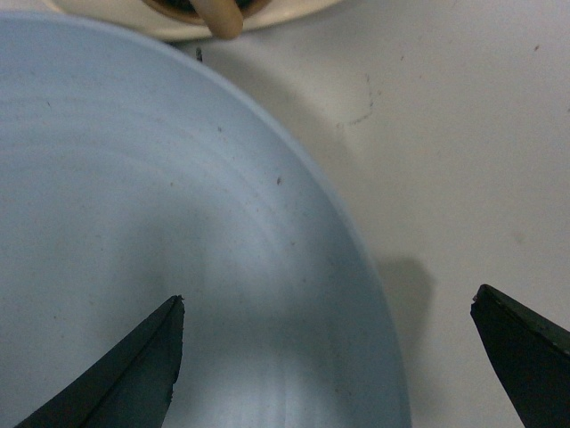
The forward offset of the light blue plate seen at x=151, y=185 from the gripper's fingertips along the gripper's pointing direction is 3.3 centimetres.
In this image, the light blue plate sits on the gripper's left.
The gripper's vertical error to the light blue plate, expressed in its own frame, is 2.0 centimetres up.
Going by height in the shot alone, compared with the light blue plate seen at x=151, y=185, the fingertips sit lower.
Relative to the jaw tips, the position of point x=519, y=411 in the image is lower.
